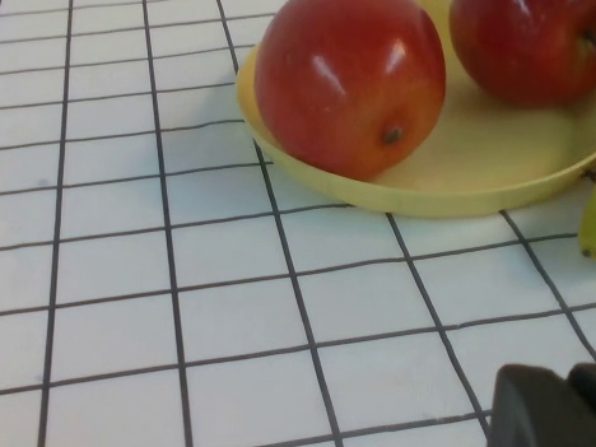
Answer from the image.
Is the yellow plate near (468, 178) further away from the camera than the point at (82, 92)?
no
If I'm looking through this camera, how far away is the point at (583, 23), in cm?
About 33.7 centimetres.
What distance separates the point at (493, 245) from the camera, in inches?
I'd say 12.2 inches.
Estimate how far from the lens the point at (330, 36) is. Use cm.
About 29.4 centimetres.
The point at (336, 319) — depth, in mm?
It's about 280 millimetres away.
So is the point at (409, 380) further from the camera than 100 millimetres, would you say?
yes
